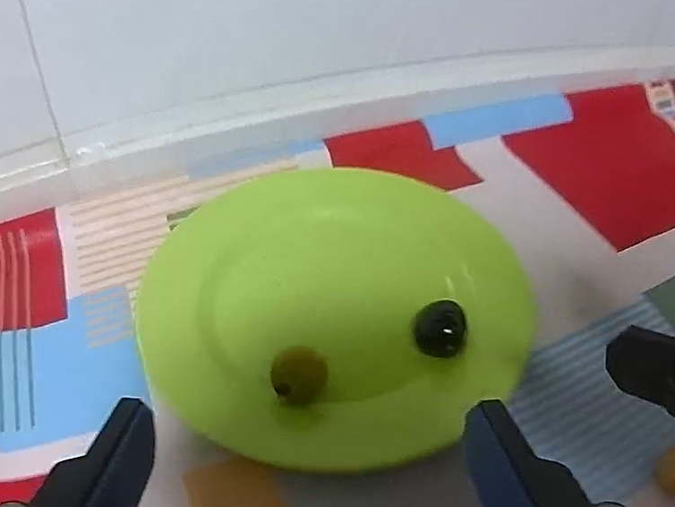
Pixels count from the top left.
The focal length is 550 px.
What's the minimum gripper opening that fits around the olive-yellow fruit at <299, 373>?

2.7 cm

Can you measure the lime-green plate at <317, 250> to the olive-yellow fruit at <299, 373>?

10.7 cm

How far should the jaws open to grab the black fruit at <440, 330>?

2.8 cm

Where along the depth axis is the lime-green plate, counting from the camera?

33.8 cm

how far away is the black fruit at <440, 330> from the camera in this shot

26.3 cm

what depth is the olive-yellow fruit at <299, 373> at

24.9 cm

